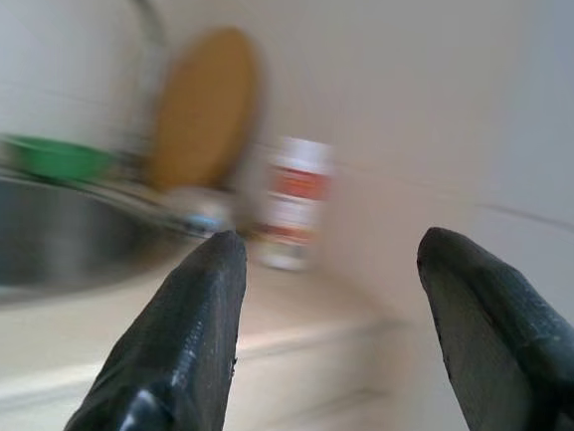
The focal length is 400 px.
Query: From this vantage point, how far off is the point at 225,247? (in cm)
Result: 8.6
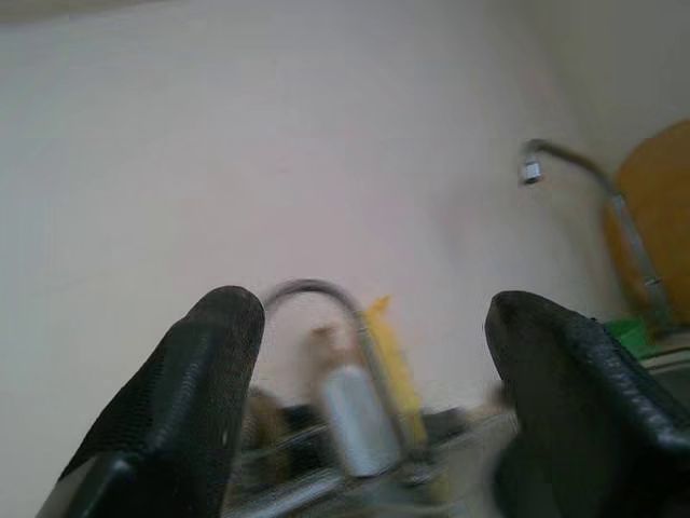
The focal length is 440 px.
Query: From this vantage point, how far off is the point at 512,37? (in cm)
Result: 87.4
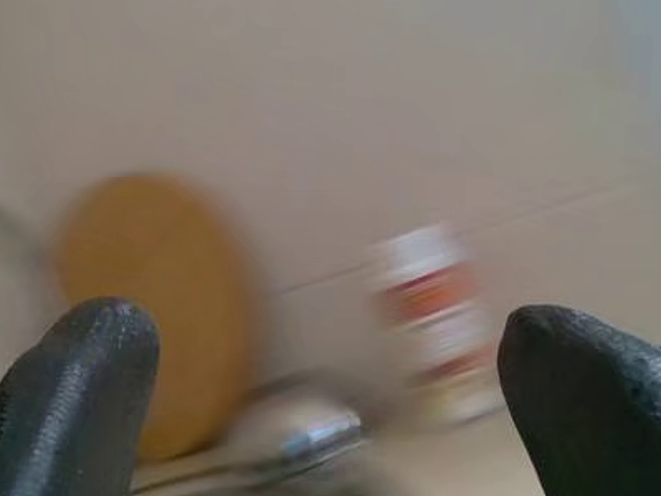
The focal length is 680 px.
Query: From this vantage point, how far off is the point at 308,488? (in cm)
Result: 45.0
